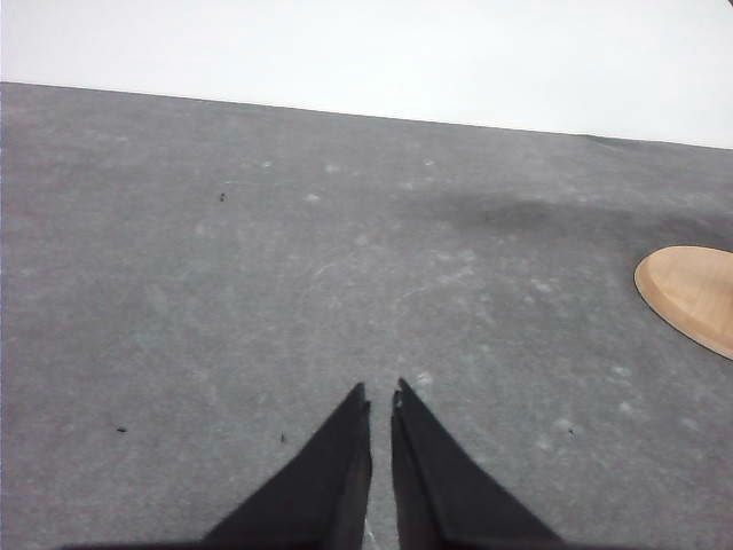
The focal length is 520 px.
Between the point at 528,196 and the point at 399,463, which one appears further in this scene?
the point at 528,196

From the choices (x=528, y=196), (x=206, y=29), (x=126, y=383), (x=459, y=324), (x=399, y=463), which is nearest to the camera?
(x=399, y=463)

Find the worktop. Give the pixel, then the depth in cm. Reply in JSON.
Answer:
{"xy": [286, 287], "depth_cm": 35.1}

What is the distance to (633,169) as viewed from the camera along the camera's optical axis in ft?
2.133

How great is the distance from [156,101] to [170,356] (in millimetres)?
470

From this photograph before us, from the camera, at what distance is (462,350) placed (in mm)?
318

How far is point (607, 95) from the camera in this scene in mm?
719

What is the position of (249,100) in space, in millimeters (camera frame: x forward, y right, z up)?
(682, -173, 227)

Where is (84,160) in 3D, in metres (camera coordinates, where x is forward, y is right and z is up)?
(0.477, -0.271, 0.103)

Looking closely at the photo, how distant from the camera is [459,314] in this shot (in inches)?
13.78

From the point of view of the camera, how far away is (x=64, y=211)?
0.398 m

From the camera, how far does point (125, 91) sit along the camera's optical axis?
661 millimetres

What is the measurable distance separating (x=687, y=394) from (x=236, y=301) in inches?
11.02

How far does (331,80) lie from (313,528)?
0.673 meters

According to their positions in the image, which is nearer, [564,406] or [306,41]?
[564,406]

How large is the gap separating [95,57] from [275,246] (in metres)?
0.438

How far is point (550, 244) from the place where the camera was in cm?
45.1

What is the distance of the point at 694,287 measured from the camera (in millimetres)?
398
